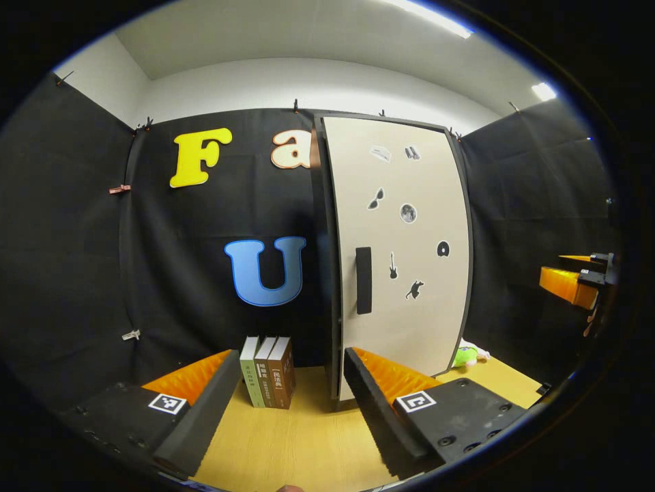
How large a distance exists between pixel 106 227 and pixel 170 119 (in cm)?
70.6

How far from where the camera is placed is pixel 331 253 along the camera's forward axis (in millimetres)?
461

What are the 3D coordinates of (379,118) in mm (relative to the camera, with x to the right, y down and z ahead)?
(149, -368, 464)

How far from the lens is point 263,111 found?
2.695 feet

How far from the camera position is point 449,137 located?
1.607ft

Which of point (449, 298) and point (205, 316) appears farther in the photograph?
point (205, 316)

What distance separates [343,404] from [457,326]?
454mm

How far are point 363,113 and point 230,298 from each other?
4.014ft

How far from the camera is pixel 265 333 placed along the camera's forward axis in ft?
2.786

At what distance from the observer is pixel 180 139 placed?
72.3cm

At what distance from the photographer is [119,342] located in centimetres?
46.0

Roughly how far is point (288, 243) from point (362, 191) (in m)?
0.486

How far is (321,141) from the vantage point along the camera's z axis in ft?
1.496

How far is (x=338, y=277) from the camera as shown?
0.465m

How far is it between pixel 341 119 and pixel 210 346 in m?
1.072

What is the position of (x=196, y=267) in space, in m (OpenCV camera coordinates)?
(-0.527, 0.101, 0.767)

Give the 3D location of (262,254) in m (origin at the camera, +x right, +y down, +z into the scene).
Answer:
(-0.259, 0.039, 0.842)

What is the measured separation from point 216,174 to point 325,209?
607 millimetres

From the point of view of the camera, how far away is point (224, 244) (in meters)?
0.805

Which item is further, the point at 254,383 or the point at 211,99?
the point at 211,99
